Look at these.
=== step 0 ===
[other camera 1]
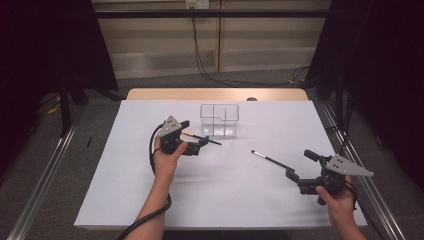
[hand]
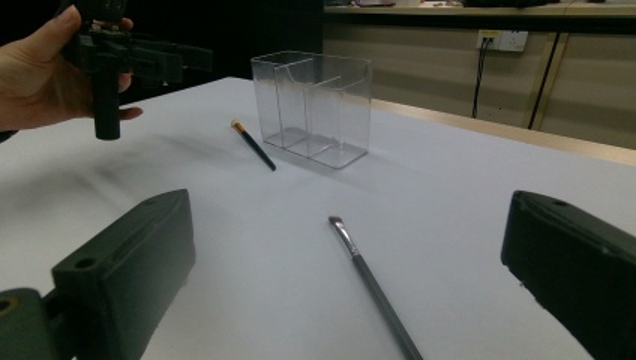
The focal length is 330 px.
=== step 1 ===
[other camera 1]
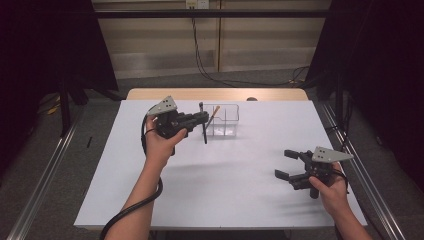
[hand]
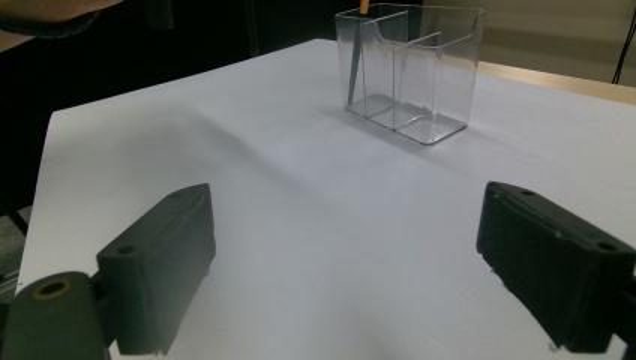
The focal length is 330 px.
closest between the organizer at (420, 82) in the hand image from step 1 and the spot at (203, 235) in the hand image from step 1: spot at (203, 235) in the hand image from step 1
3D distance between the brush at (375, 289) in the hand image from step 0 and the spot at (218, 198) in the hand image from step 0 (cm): 17
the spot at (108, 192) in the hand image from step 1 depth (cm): 30
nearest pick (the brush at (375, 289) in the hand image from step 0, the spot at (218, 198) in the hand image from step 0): brush at (375, 289) in the hand image from step 0
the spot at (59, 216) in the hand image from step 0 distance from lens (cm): 29
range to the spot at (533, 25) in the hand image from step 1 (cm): 125
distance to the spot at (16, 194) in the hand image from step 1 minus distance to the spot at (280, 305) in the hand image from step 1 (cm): 109
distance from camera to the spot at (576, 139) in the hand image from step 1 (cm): 26
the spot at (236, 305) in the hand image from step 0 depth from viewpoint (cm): 20
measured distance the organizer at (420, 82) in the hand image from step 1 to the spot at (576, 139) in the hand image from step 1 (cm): 14
